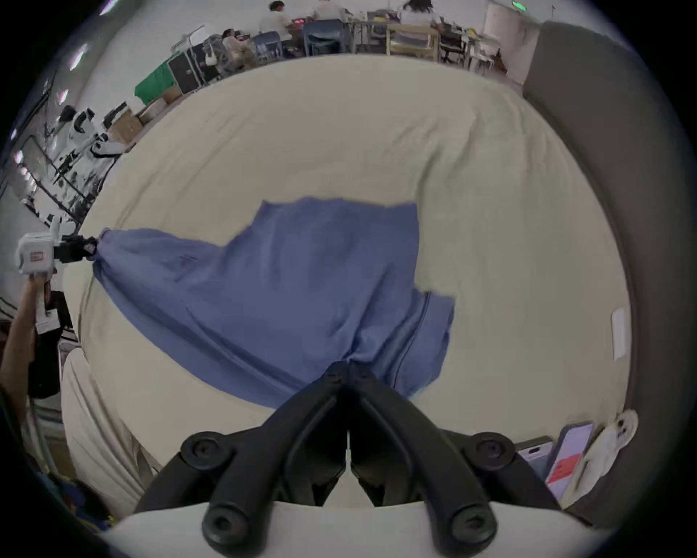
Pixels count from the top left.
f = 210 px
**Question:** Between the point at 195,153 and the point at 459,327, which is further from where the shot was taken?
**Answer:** The point at 195,153.

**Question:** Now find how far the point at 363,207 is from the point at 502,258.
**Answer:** Roughly 16cm.

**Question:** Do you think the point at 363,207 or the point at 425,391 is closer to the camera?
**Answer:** The point at 425,391.

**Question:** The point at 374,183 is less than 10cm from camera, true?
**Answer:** No.

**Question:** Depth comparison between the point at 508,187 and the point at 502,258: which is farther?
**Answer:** The point at 508,187.

